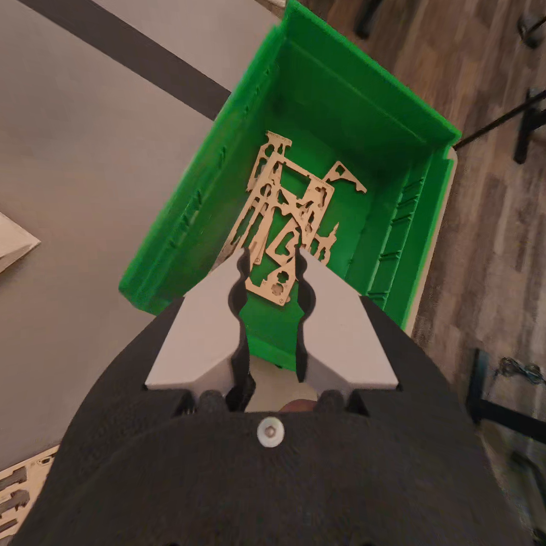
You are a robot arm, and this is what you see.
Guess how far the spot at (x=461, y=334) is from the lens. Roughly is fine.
1.2m.
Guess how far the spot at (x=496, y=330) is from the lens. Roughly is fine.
1.3m.
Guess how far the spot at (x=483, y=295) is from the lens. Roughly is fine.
1.3m.
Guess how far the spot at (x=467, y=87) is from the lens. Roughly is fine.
1.4m.
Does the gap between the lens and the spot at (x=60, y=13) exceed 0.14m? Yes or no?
Yes.
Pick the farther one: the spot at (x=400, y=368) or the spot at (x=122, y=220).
The spot at (x=122, y=220).
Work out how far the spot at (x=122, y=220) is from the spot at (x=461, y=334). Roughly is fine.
1.6m.
